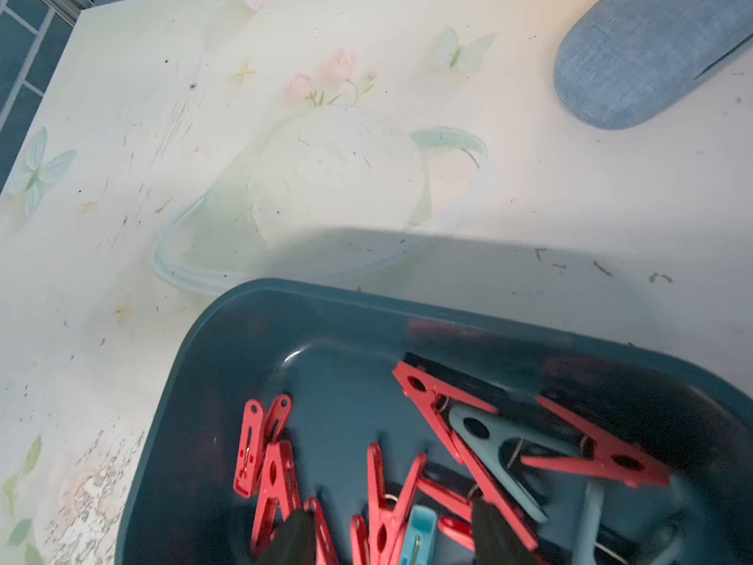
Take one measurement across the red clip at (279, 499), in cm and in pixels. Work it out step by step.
Physical span ≈ 2.4 cm
Edge pixels: (259, 496), (301, 503)
Span in pixels = √((301 - 259)² + (503 - 496)²) = 43 px
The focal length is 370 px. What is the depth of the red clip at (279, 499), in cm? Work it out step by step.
Distance from the camera = focal length · physical span / span in pixels = 370 · 2.4 / 43 = 20.7 cm
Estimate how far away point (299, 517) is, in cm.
8.7
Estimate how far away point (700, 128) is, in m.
0.190
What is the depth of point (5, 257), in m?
0.406
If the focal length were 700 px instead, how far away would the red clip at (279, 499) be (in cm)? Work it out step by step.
Distance from the camera = focal length · physical span / span in pixels = 700 · 2.4 / 43 = 39.1 cm
